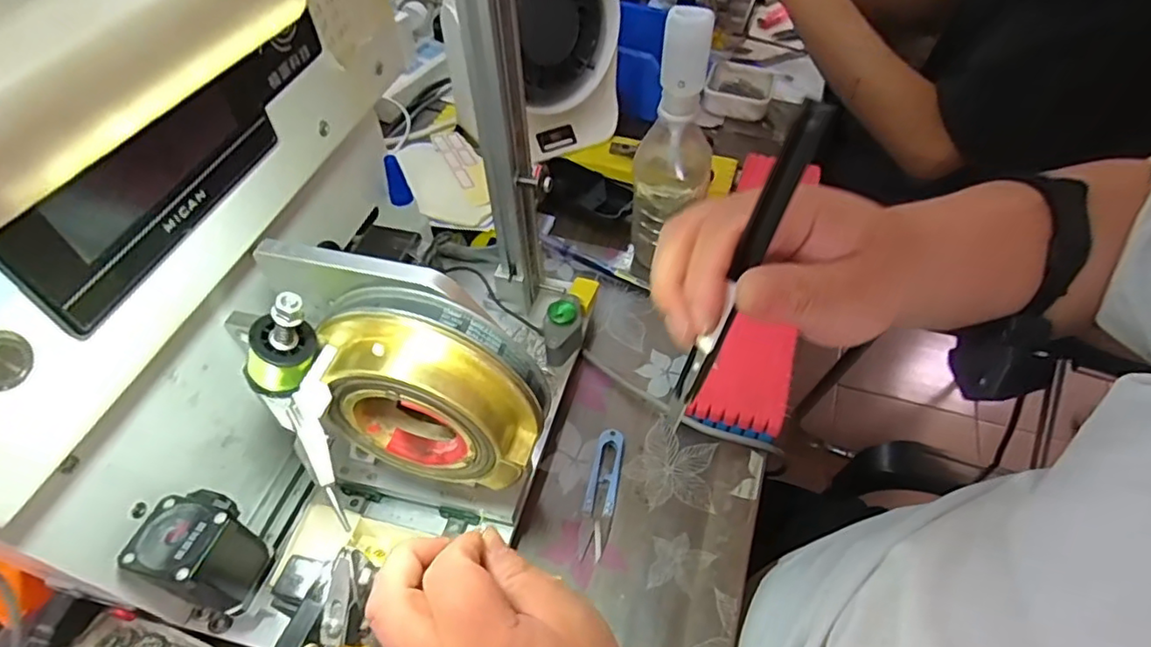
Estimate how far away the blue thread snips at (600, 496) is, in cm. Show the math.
Edge pixels: (619, 431), (592, 559)
Actual size ~ 9.7 cm
Size in the image = sqrt((619 - 592)**2 + (559 - 431)**2) = 131 px
Focal length ~ 600 px
Depth = focal length * actual size / size in the image = 600 * 9.7 / 131 = 44.4 cm
